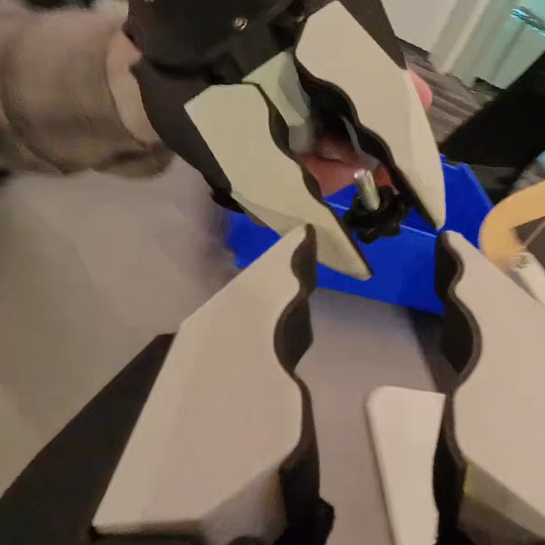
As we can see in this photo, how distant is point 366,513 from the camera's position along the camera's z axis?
1.111 ft

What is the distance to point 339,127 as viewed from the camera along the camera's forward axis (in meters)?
0.231

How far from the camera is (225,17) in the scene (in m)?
0.200

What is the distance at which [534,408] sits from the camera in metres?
0.072

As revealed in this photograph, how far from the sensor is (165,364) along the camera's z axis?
0.092 metres

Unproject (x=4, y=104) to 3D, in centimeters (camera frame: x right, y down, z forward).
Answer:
(-14.6, -9.6, 33.0)

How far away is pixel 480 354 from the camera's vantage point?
0.084 meters

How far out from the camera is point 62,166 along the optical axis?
0.354 meters

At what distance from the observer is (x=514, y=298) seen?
0.315 feet

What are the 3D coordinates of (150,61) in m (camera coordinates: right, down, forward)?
(-0.042, -0.080, 0.207)

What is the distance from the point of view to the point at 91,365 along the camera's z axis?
0.364 metres
